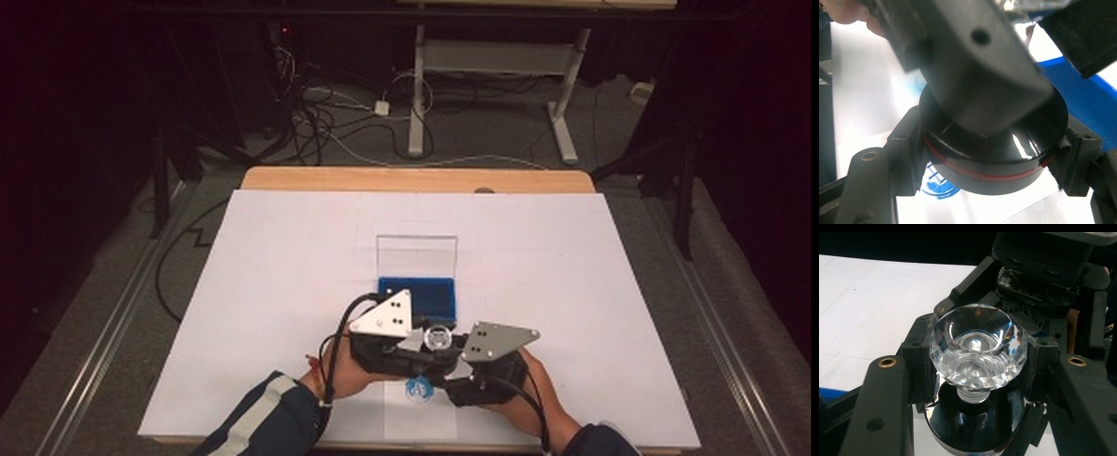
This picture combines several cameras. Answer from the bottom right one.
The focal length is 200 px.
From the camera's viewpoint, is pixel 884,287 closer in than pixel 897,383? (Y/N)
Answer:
N
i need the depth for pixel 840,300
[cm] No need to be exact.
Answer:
Roughly 34 cm
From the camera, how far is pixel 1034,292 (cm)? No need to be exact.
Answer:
Roughly 12 cm
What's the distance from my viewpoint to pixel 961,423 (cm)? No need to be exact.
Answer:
Roughly 10 cm
